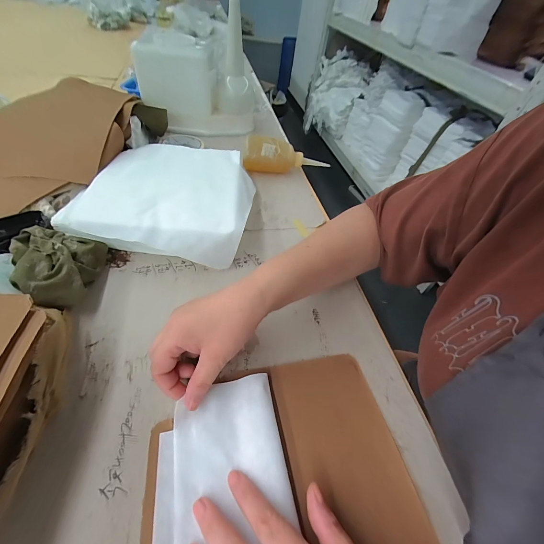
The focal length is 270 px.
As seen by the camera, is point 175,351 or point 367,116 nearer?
point 175,351

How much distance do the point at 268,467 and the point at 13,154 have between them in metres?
0.61

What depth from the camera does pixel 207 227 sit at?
14.24 inches

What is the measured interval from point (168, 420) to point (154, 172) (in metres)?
0.35

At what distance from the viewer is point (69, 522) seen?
0.647ft

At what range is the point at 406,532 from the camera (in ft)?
0.70

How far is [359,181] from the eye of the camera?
193.0 centimetres

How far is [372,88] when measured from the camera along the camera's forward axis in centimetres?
200.7

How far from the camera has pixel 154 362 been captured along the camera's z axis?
238 mm

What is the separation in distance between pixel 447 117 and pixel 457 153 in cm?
41.4

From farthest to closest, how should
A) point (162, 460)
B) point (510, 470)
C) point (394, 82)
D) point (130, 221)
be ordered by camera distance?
point (394, 82), point (130, 221), point (162, 460), point (510, 470)

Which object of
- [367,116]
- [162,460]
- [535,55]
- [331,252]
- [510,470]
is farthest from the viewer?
[367,116]

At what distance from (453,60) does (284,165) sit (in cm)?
148.5

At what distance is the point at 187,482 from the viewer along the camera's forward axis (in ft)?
0.73

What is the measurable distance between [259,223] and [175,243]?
0.500 ft

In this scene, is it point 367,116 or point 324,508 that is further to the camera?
point 367,116

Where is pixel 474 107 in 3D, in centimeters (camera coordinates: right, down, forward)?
(117.0, -94.8, 155.4)

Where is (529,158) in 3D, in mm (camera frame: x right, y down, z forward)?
(165, -73, 173)

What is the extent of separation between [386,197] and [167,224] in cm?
27.8

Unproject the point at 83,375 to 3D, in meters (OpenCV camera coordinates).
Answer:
(-0.187, 0.103, 0.266)

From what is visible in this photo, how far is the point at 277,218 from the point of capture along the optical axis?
18.09 inches

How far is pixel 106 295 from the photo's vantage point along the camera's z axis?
0.33 m
